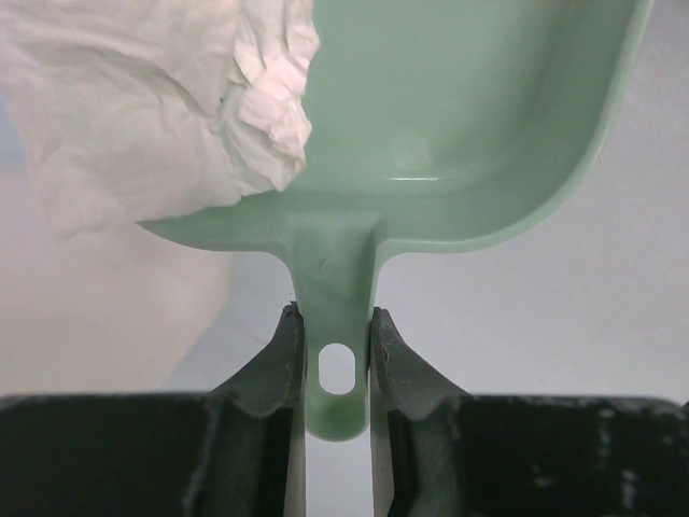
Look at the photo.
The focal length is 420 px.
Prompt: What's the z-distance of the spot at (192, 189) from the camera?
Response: About 12 cm from the camera.

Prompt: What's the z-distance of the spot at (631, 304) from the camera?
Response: About 31 cm from the camera.

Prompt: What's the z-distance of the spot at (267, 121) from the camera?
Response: About 12 cm from the camera.

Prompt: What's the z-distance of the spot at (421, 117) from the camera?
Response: About 13 cm from the camera.

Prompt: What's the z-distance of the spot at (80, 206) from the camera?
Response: About 11 cm from the camera.

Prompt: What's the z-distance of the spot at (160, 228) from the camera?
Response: About 12 cm from the camera.

